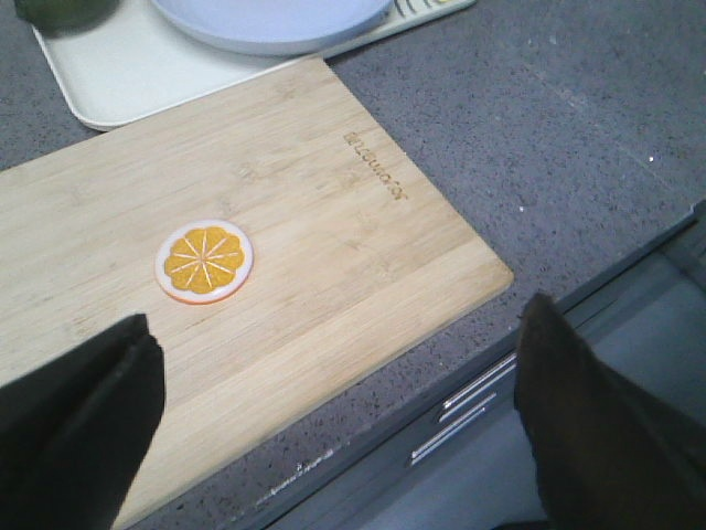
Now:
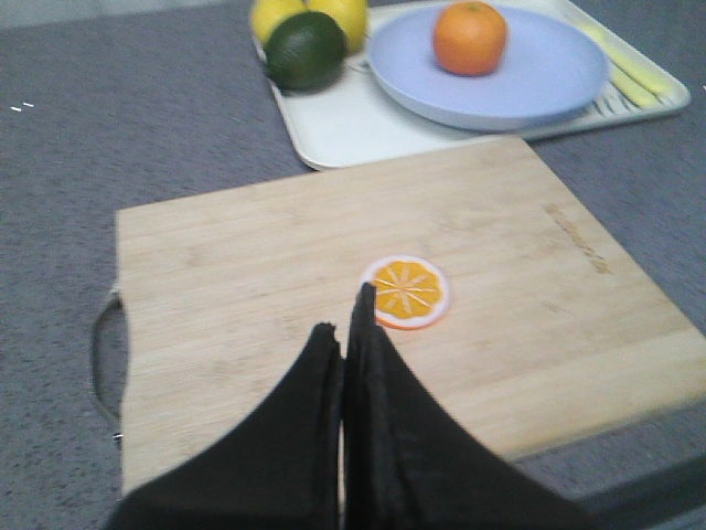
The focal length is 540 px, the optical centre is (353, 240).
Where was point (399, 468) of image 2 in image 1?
on the gripper
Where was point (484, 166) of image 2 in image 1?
[282, 97]
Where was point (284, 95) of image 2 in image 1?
[49, 38]
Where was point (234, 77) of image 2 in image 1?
out of view
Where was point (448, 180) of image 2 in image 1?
[244, 121]
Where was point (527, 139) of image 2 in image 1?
[328, 57]
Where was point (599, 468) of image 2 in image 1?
[401, 393]
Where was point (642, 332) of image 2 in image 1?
[435, 253]
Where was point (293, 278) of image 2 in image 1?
[81, 270]
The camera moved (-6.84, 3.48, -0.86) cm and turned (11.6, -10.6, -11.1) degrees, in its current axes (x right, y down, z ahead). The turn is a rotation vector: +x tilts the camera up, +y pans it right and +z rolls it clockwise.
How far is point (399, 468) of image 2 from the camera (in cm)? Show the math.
Match in image 1: it moves with the camera, so can't triangulate
Depth: about 6.8 cm
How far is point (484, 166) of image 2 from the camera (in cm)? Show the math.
Match in image 1: (282, 97)
Lens distortion: small
Without the rotation = (282, 97) rotated by (-11.6, 10.6, 11.1) degrees = (400, 208)
Parallax in x = 400 - 484 = -84 px
Pixels from centre = 400 - 353 = 47 px
Depth = (focal length * move right - pixels from centre * move ahead) / parallax = (540 * (-6.84) - 47 * (-0.86)) / (-84) = (-3693.6 - (-40.42)) / (-84) = -3653.18 / (-84) = 43.5 cm
